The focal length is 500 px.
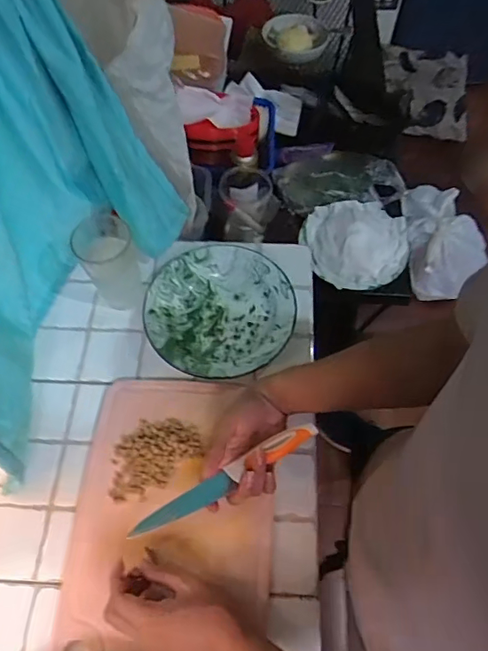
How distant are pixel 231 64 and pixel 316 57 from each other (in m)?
0.208

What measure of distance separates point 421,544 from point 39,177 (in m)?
0.595

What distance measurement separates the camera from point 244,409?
2.010 ft

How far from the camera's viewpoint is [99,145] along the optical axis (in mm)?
637

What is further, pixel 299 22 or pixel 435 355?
pixel 299 22

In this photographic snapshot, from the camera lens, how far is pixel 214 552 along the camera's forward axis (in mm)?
599

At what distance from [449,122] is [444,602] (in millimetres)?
1564

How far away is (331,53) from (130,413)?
1.019 meters

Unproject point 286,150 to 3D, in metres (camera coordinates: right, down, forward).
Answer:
(0.090, -0.374, 1.066)

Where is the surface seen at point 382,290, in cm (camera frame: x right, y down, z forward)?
(26.7, -6.7, 95.8)

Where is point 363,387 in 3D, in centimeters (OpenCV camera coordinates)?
(14.6, 7.5, 60.9)

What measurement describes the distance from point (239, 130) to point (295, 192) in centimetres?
16.4

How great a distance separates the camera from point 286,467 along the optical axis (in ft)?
2.105

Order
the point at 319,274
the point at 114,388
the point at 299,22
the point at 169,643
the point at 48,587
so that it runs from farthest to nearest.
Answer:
1. the point at 299,22
2. the point at 319,274
3. the point at 114,388
4. the point at 48,587
5. the point at 169,643

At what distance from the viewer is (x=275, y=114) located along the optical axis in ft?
3.694

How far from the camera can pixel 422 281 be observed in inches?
49.88

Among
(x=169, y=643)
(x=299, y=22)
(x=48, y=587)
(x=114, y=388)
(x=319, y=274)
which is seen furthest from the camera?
(x=299, y=22)

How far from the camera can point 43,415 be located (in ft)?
2.207

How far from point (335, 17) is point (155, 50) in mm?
834

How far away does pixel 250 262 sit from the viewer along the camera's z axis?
754 millimetres

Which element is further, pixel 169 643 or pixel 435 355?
pixel 435 355

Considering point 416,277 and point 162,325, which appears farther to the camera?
point 416,277

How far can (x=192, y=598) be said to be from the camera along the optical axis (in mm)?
516
